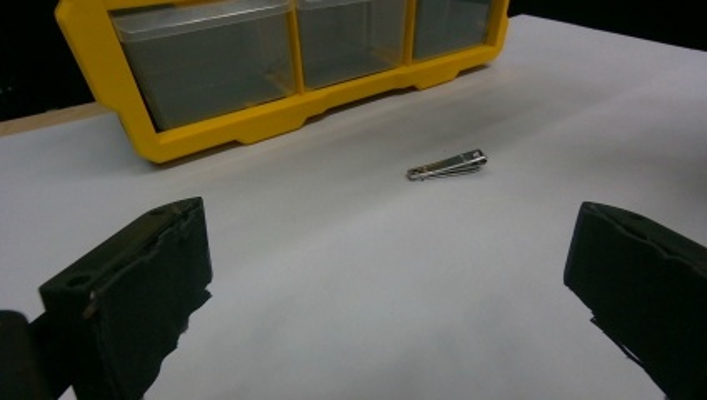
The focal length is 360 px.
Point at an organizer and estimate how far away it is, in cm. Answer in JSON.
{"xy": [214, 72], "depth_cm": 26.4}
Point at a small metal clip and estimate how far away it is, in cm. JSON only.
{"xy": [464, 162], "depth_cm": 25.9}
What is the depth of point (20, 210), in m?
0.238
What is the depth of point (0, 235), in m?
0.220
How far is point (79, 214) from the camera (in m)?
0.235
